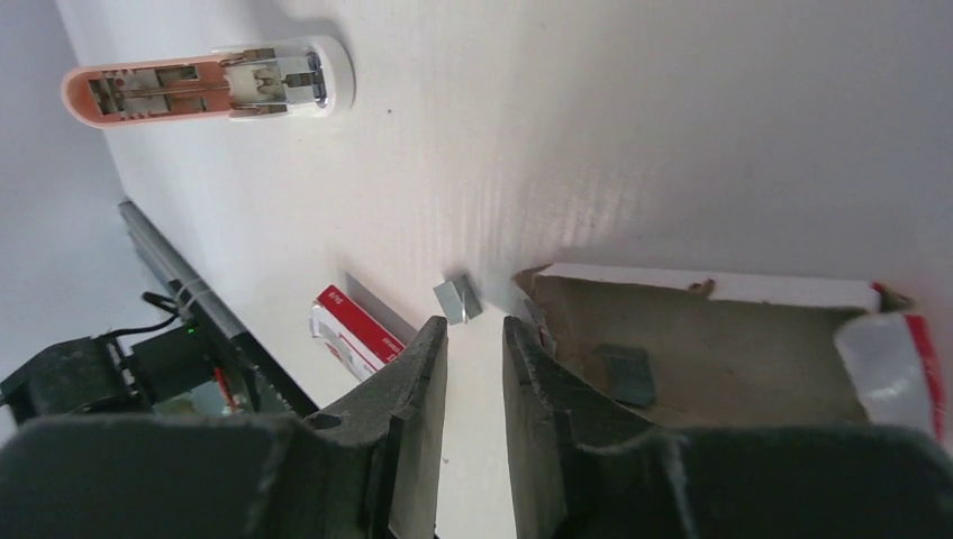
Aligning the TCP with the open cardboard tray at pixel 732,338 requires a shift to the right.
